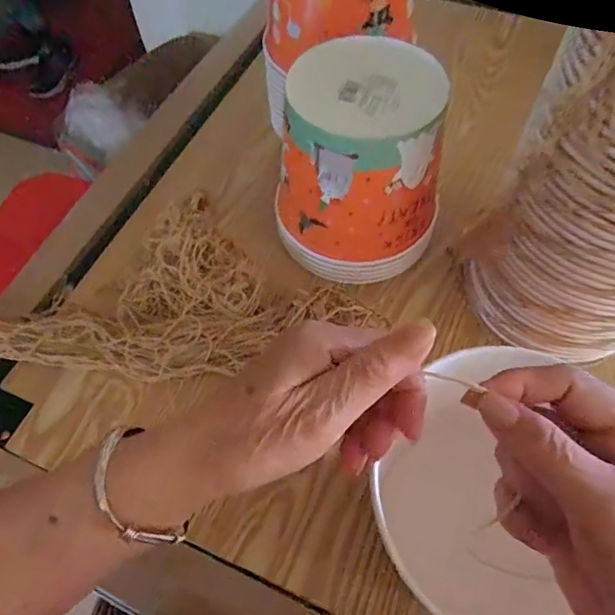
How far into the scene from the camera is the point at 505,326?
44.1 cm

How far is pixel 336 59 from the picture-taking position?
15.89 inches

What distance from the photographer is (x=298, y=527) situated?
381 millimetres

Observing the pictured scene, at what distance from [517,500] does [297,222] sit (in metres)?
0.303

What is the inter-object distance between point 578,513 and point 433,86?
12.56 inches

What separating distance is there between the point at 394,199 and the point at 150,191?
0.289 metres

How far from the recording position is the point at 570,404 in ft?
0.708

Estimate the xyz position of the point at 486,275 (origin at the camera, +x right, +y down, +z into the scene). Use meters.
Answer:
(0.158, -0.028, 0.434)

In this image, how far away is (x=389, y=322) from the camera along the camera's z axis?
0.467m

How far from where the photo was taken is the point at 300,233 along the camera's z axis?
46.2 centimetres

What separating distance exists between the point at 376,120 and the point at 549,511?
0.286 meters

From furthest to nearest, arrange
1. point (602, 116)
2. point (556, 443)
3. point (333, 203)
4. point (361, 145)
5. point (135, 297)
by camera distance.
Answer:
point (135, 297), point (333, 203), point (361, 145), point (602, 116), point (556, 443)

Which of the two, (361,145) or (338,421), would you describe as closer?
(338,421)

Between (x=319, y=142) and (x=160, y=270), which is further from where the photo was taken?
(x=160, y=270)

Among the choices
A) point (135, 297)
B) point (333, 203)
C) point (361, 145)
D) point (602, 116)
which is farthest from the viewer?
point (135, 297)

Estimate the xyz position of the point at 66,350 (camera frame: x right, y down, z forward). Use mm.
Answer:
(-219, 39, 447)

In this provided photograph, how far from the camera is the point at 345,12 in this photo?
444 mm

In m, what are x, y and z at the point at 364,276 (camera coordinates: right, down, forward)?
(0.055, -0.030, 0.476)

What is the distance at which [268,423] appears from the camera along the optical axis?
20.6 centimetres

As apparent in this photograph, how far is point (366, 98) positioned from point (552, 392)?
27.6 centimetres

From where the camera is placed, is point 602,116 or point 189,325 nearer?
point 602,116

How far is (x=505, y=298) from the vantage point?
42.3 cm

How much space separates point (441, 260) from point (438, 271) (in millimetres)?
14
